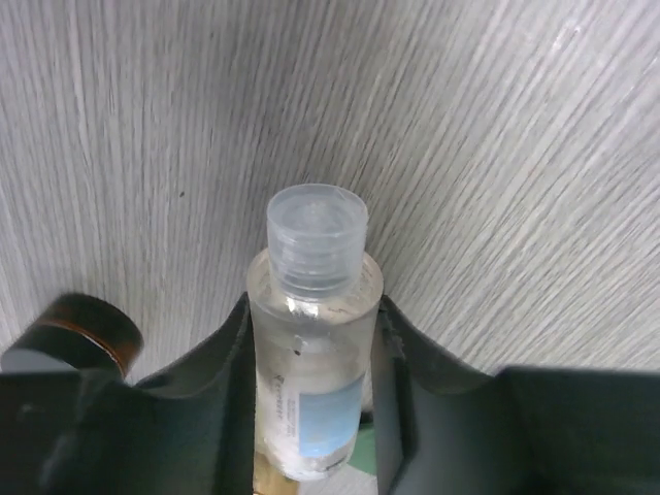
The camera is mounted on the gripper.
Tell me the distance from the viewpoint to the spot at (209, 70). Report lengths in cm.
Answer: roughly 11.1 centimeters
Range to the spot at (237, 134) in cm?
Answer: roughly 12.1 centimeters
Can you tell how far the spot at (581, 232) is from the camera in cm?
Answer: roughly 12.1 centimeters
